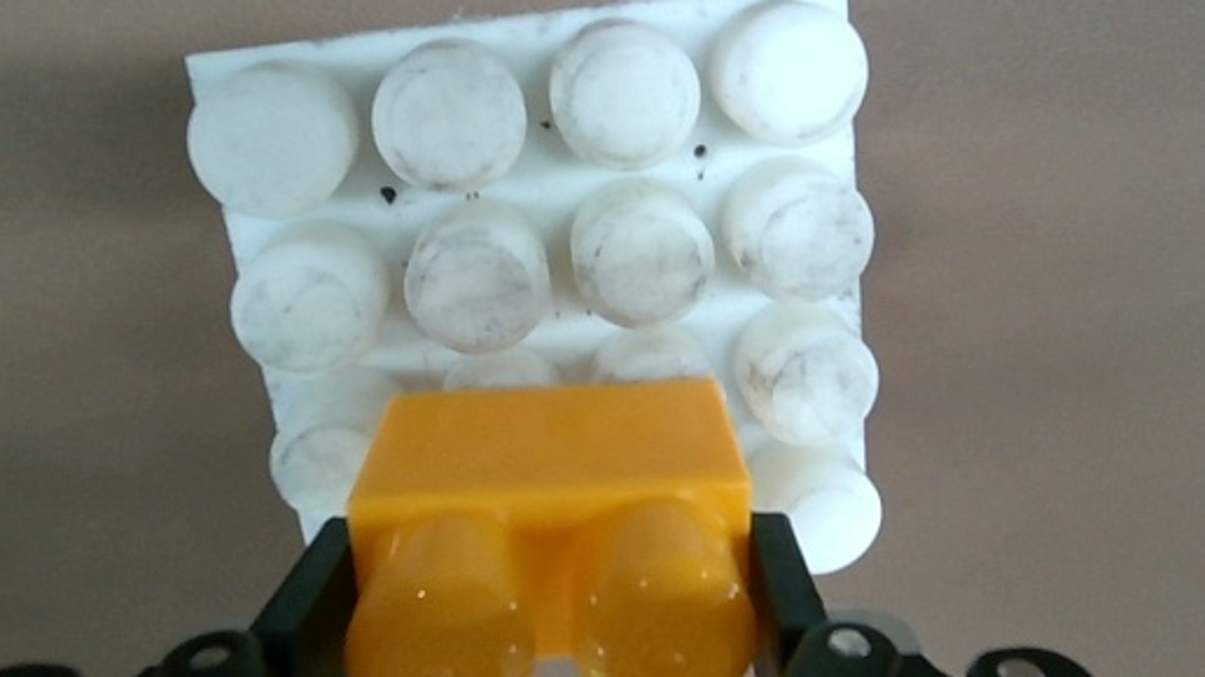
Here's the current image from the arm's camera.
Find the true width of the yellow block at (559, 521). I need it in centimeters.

Close to 5.8 cm.

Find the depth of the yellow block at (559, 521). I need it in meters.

0.135 m or so.

